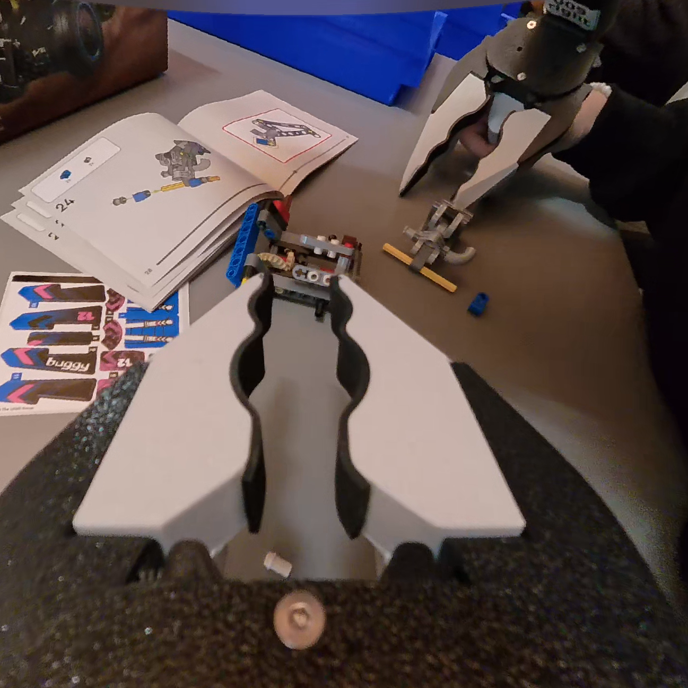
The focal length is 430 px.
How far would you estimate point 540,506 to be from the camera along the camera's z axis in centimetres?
7.1

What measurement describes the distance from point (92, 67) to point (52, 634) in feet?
1.159

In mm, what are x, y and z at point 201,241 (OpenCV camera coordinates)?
(-80, -57, 228)

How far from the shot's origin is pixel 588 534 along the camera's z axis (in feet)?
0.223

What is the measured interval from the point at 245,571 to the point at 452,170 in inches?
14.43

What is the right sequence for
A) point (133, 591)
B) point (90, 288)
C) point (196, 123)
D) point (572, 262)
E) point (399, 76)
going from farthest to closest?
point (399, 76) > point (572, 262) > point (196, 123) > point (90, 288) > point (133, 591)

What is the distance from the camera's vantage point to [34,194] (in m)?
0.222

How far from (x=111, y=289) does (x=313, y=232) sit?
0.438 feet

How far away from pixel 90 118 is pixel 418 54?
29.7 cm

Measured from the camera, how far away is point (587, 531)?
2.69 inches

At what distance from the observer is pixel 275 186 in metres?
0.295

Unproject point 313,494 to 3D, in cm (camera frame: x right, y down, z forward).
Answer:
(-1.4, 6.2, 18.2)

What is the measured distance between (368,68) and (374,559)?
435mm

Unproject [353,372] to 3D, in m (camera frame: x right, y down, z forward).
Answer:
(0.002, 0.006, 0.104)

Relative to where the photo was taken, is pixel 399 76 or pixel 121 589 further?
pixel 399 76

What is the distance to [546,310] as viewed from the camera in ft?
1.015

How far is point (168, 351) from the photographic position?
97 mm

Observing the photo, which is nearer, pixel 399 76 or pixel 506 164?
pixel 506 164

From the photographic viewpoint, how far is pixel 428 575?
60 millimetres

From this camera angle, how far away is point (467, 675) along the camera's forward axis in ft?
0.160

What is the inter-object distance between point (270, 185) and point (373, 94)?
242 millimetres

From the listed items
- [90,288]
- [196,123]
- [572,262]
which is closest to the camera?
[90,288]

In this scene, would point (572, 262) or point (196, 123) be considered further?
point (572, 262)
